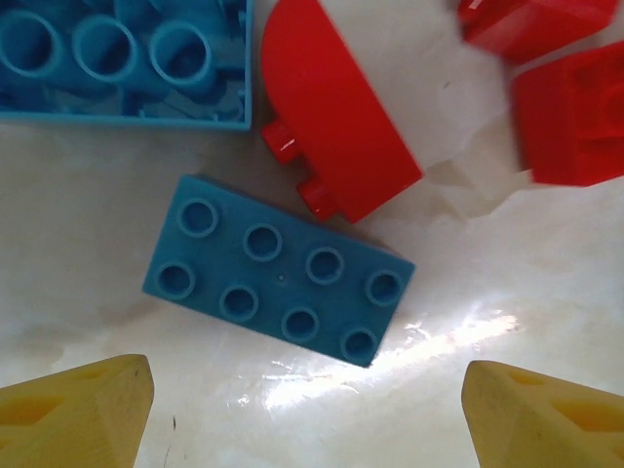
How much space is there between your fingertips and the blue lego at pixel <127, 58>? Say it as you would aloud. Answer: Three inches
